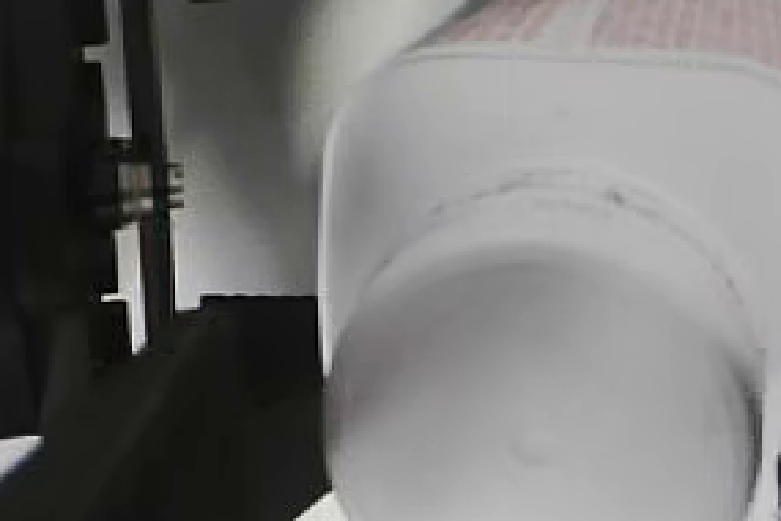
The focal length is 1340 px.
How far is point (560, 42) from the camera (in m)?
0.146
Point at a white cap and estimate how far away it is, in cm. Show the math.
Position in the image: (541, 434)
Edge pixels: (328, 448), (755, 424)
Apparent size = √((755 − 328)² + (448 − 424)²) = 428 px
True size ≈ 3.9 cm
Depth = focal length × true size ÷ apparent size = 1340 × 3.9 ÷ 428 = 12.2 cm
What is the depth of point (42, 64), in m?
0.172
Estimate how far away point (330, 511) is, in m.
0.273
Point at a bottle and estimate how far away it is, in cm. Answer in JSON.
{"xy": [585, 212], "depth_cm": 12.1}
